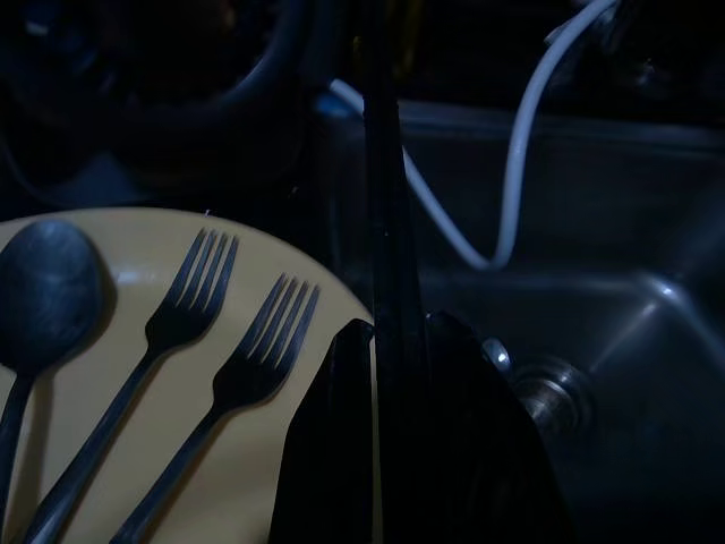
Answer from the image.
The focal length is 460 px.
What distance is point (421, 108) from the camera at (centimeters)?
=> Somewhere near 41.0 cm.
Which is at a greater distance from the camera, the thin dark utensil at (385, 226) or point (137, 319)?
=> Farther: point (137, 319)
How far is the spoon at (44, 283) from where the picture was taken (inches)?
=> About 6.8 in.
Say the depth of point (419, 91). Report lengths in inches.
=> About 16.5 in from the camera.
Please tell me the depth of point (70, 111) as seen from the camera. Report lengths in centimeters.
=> Around 19.5 cm.
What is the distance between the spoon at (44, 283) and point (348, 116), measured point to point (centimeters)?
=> Somewhere around 27.7 cm.
